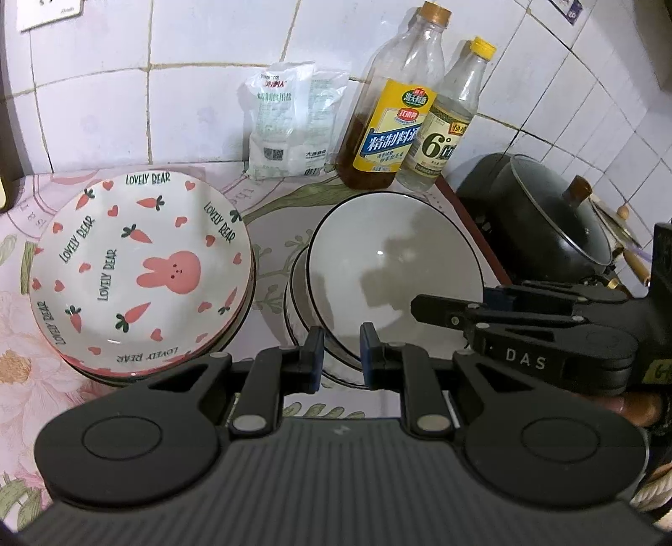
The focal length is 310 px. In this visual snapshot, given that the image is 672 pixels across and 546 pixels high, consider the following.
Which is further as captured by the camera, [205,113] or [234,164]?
[234,164]

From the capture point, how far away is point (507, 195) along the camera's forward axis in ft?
1.383

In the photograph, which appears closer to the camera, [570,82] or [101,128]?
[101,128]

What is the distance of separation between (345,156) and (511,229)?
26.6 cm

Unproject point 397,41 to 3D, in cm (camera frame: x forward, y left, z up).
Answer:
(29.2, -6.8, 25.1)

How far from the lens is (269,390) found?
0.241ft

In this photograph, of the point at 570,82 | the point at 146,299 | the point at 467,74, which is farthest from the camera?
the point at 570,82

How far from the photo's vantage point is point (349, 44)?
0.299 m

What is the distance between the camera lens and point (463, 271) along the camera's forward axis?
0.211 metres

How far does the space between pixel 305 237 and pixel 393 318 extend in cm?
15.3

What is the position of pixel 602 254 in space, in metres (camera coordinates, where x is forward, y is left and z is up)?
(0.363, -0.415, 0.009)

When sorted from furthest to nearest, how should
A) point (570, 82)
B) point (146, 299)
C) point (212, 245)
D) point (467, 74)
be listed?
point (570, 82)
point (467, 74)
point (212, 245)
point (146, 299)

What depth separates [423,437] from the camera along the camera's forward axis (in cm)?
5.6

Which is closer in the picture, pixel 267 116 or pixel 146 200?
pixel 146 200

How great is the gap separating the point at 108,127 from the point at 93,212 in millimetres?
126

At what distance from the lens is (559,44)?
0.332 metres

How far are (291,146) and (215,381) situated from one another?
311 mm

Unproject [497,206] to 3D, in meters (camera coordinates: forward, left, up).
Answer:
(0.444, -0.249, 0.085)

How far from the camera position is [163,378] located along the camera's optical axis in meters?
0.074

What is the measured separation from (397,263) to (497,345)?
108 millimetres

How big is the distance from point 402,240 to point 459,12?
32.3cm

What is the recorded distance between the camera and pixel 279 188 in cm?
36.7

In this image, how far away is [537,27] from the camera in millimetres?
304
